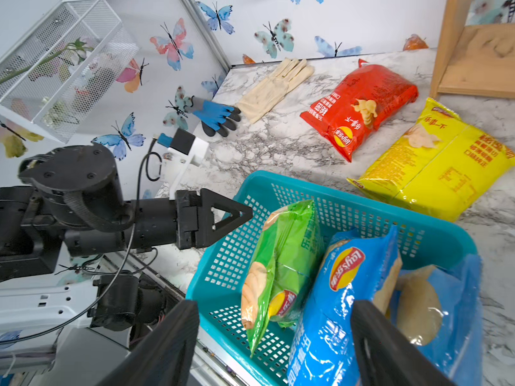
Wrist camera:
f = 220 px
Taking max over x of the image's centre point and the yellow bag near x=444, y=162, which would be picked, the centre or the object?
the object
Which half of the photo should I crop off to remove the part of the teal basket near x=433, y=241, right or left?
right
